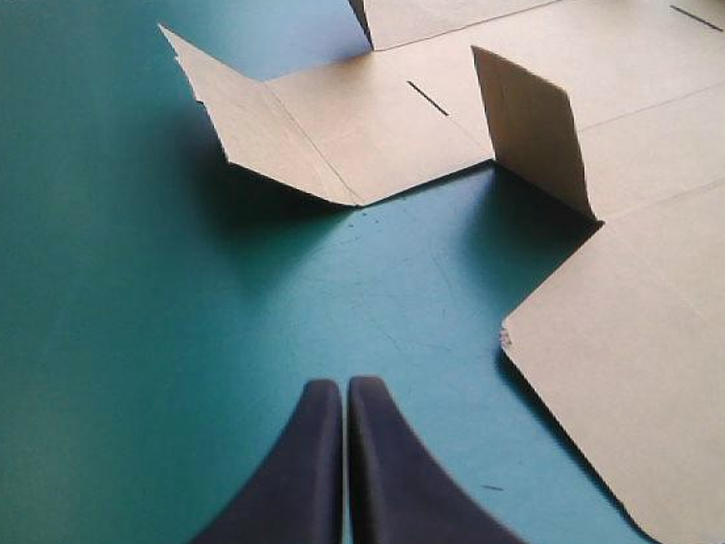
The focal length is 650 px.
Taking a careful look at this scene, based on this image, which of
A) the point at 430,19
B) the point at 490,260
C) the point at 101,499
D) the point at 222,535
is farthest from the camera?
the point at 430,19

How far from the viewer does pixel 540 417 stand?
29.9cm

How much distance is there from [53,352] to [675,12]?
57.7 cm

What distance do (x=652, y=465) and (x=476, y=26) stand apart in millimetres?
428

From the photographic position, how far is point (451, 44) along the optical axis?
1.850ft

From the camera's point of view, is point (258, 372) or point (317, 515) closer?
point (317, 515)

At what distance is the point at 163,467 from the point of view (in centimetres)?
28.5

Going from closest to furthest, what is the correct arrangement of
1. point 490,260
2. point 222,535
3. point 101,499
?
point 222,535
point 101,499
point 490,260

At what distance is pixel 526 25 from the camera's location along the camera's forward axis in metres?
0.584

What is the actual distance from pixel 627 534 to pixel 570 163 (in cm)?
20.4

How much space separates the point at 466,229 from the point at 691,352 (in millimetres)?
134

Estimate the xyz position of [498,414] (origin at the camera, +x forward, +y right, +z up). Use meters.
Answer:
(0.301, 0.062, -0.065)

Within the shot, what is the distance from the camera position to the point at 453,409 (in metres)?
0.303

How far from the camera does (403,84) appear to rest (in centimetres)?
51.7

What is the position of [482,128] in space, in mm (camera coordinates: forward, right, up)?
(469, 86, 104)

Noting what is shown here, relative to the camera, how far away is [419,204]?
1.347 feet

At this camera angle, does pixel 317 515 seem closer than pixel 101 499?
Yes

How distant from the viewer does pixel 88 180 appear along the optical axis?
438mm

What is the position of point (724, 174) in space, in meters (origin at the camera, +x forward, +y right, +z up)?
(0.422, 0.228, 0.062)

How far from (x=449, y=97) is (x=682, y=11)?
10.11 inches

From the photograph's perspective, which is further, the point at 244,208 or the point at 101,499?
the point at 244,208

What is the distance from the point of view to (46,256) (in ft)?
1.263

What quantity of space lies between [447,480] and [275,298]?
278 mm
